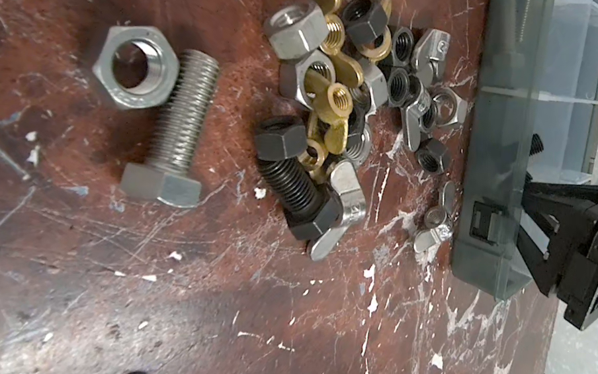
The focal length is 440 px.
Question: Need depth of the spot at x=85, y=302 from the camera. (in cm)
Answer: 17.0 centimeters

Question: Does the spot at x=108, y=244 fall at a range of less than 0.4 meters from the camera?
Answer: Yep

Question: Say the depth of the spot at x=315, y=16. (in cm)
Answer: 17.3 centimeters

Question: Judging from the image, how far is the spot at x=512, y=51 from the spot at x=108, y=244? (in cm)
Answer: 27.3 centimeters

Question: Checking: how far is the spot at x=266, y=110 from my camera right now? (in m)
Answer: 0.198 meters

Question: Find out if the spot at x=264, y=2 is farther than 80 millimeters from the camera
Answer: Yep

